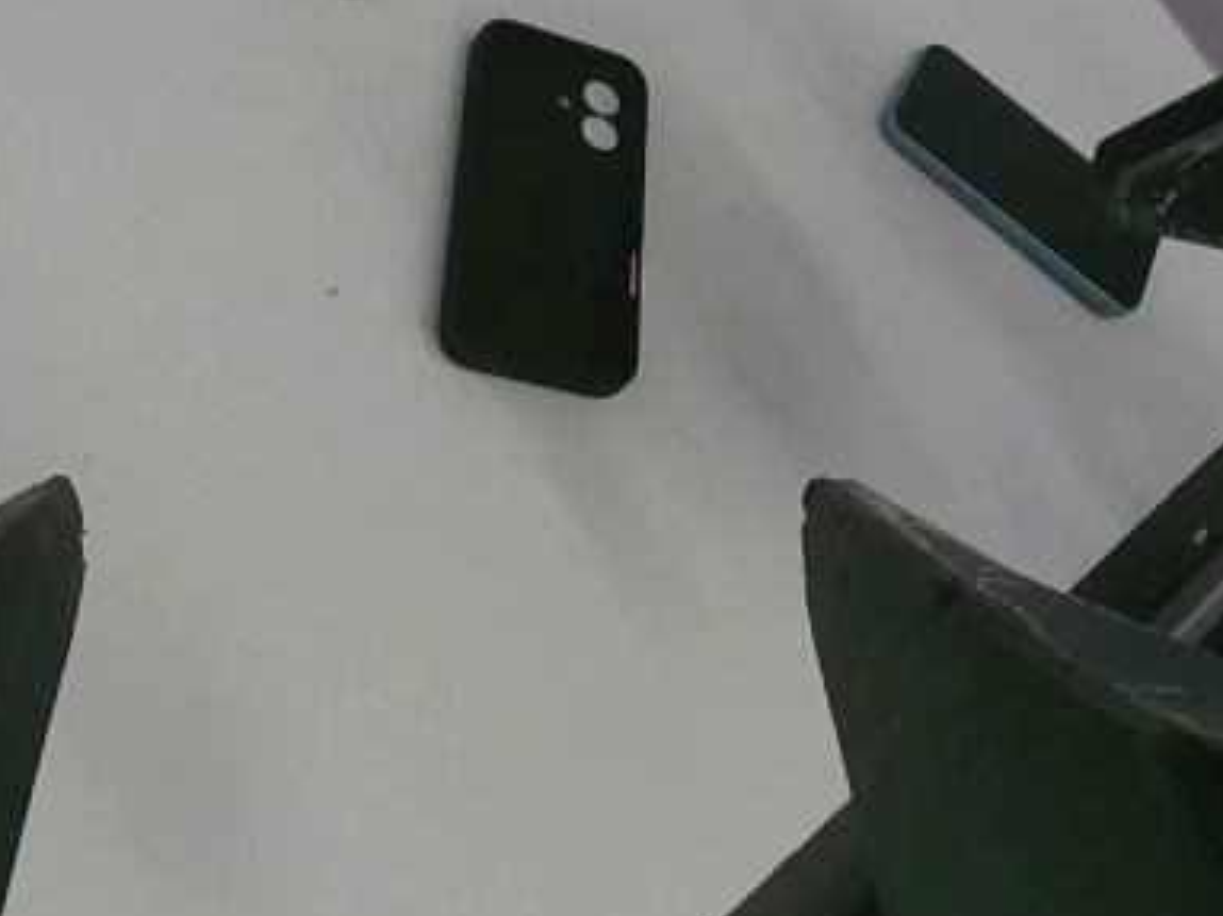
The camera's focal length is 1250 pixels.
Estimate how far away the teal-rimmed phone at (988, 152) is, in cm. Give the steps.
Actual size ≈ 14.8 cm
Opposite edges: (901, 80), (1145, 281)
Apparent size = sqrt((1145 - 901)^2 + (281 - 80)^2) = 316 px
Distance from the camera = focal length * actual size / apparent size = 1250 * 14.8 / 316 = 58.5 cm
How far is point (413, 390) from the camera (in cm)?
43.4
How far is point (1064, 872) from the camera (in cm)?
8.5
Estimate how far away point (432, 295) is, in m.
0.451
